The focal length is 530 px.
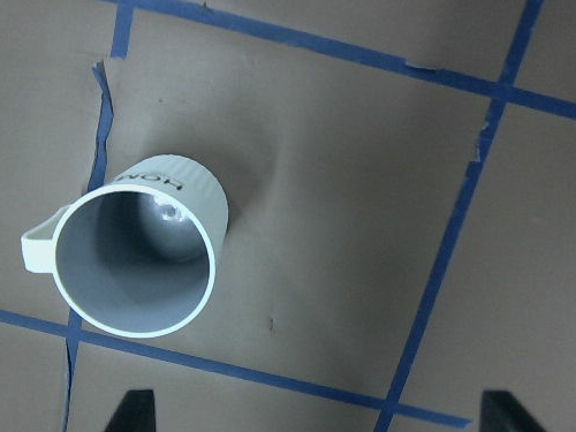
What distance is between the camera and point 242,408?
15.95 inches

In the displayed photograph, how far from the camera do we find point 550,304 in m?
0.378

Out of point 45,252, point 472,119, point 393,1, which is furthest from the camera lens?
point 472,119

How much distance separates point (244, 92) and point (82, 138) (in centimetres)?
11.0

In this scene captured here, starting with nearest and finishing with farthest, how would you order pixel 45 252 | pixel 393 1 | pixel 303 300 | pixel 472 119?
1. pixel 45 252
2. pixel 393 1
3. pixel 472 119
4. pixel 303 300

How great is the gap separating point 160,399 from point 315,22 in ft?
0.955

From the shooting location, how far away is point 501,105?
33.5 cm

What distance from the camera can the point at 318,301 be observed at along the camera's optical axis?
378 millimetres

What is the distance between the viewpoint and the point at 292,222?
36.0 cm

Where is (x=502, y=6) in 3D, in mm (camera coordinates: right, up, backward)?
(128, 125, -318)

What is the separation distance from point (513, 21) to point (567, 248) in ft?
0.508

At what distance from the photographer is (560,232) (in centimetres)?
36.1

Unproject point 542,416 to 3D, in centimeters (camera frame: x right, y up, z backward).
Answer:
(19.0, -15.0, -40.6)

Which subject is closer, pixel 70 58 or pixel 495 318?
pixel 70 58

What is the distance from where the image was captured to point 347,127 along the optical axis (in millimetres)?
340

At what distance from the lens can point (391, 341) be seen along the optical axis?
1.270 feet

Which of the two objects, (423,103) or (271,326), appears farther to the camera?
(271,326)

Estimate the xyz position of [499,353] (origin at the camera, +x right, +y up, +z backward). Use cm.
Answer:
(15.2, -9.9, -38.9)

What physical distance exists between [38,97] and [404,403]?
33.5 cm

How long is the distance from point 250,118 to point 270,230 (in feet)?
0.253

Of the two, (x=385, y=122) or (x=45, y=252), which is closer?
(x=45, y=252)

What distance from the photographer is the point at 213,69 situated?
0.329m

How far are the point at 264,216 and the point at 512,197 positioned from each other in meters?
0.164
